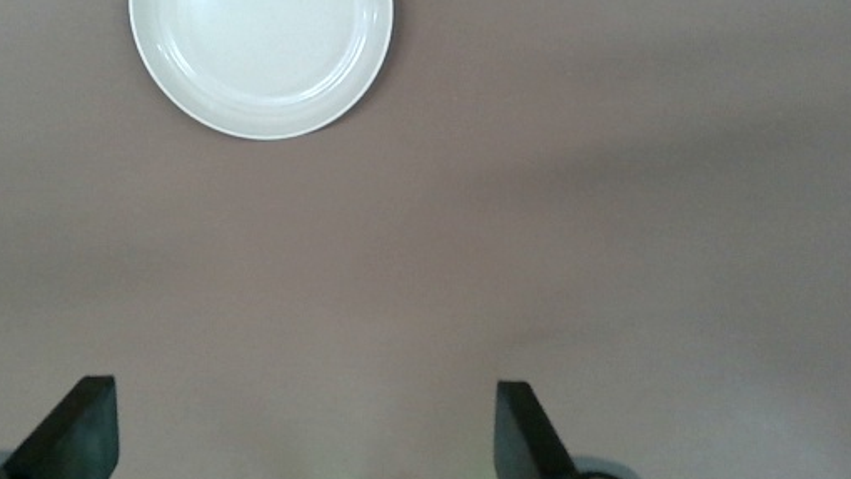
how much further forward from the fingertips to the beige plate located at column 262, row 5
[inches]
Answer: 14.1
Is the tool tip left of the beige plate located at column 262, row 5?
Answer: No
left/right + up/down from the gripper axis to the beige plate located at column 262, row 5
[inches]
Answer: 2.3 to the left, 5.5 up
